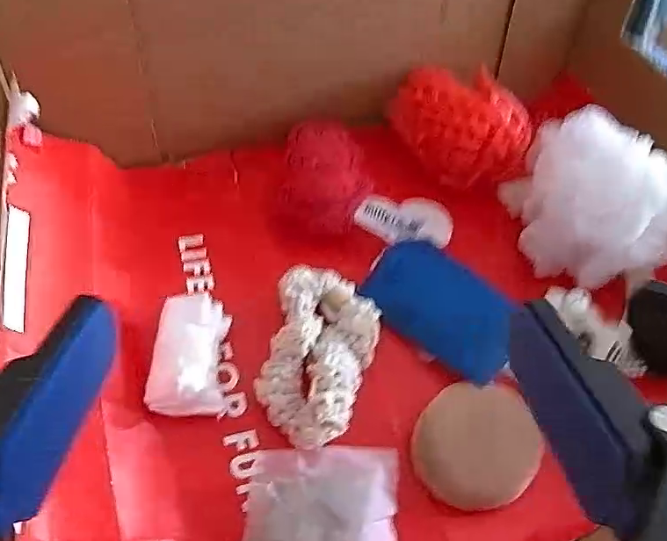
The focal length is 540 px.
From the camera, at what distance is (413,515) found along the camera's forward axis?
0.196 m

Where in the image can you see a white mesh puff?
(599, 203)

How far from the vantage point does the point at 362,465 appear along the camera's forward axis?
0.204 meters

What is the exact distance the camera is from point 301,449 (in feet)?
0.673

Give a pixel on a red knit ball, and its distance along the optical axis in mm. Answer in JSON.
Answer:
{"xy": [322, 181], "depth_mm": 255}

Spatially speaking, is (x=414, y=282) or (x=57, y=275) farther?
(x=414, y=282)

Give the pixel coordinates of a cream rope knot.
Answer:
(320, 357)

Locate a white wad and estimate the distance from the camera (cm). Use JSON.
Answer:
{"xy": [186, 361], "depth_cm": 20.7}

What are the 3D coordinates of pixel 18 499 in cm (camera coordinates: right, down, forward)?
(-4.5, 3.7, 6.6)

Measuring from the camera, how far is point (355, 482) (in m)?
0.197

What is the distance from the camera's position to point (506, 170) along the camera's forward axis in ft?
0.919

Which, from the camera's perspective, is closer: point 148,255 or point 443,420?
point 443,420

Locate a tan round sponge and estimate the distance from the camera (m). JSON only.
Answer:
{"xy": [476, 444], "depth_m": 0.204}

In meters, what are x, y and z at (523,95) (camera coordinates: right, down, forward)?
(0.132, -0.115, 0.341)

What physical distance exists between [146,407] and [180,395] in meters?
0.021

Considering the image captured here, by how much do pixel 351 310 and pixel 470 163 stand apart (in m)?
0.103

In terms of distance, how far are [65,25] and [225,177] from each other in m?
0.119

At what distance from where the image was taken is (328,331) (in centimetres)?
22.5

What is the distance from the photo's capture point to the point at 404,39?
27.4 centimetres

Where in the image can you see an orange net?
[459,124]

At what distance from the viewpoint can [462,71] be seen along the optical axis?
30.7 centimetres

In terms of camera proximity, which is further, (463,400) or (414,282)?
(414,282)

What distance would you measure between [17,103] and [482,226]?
0.240 meters
